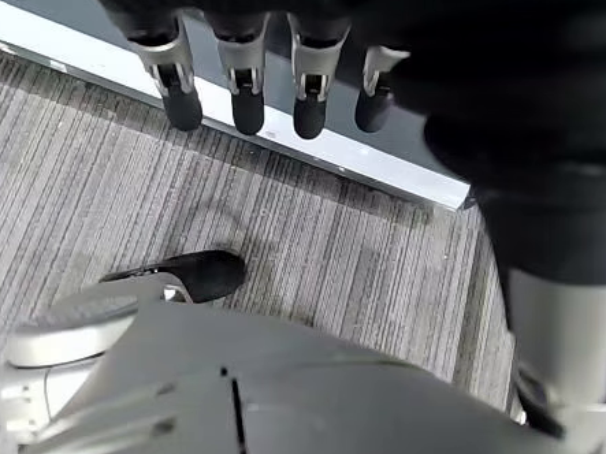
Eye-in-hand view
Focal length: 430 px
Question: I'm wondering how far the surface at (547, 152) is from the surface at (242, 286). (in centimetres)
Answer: 56.7cm

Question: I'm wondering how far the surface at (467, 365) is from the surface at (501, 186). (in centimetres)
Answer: 70.2cm

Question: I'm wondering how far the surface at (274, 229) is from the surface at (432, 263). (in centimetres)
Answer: 26.5cm

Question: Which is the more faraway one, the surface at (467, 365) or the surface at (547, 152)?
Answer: the surface at (467, 365)

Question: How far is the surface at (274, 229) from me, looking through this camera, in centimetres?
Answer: 62.0cm

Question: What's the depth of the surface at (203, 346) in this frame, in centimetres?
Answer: 14.6cm

